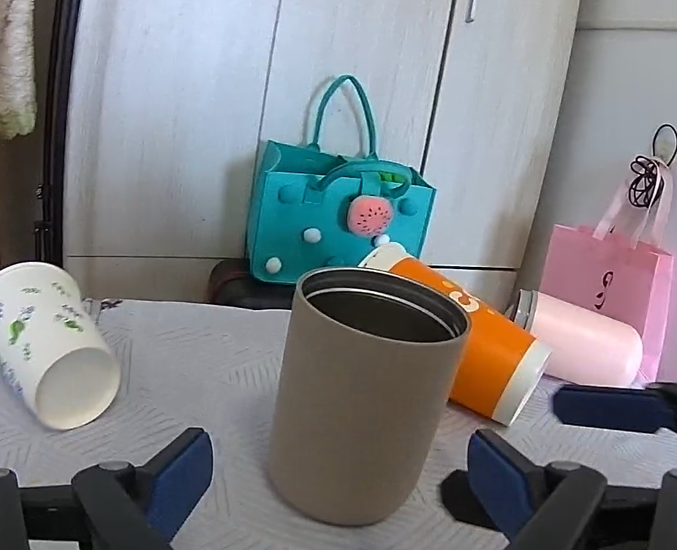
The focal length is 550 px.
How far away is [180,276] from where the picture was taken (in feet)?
3.397

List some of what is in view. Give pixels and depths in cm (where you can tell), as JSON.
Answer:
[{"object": "pink tumbler", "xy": [584, 338], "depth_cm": 39.9}, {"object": "orange cup", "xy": [474, 342]}, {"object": "taupe metal-lined cup", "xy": [357, 401], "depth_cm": 20.7}, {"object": "white leaf-print cup", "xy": [43, 346], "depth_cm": 24.0}]

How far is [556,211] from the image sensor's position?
125.4 centimetres

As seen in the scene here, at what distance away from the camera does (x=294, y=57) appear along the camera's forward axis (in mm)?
953

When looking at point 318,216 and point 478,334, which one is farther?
point 318,216

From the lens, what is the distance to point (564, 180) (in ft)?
4.049

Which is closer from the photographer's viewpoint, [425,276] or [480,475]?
[480,475]

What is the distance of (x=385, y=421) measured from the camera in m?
0.211

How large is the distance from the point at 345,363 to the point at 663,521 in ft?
0.466

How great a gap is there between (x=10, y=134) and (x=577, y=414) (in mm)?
883

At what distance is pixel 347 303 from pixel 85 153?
2.669 ft

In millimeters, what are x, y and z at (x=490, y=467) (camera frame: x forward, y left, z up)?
(127, -38, -48)

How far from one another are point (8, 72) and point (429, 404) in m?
0.851

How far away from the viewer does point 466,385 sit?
336mm

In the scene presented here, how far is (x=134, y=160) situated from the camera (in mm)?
921

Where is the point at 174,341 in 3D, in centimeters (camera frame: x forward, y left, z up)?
(36.3, 11.3, -4.5)

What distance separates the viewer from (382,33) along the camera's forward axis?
38.96 inches

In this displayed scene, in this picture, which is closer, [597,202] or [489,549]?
[489,549]
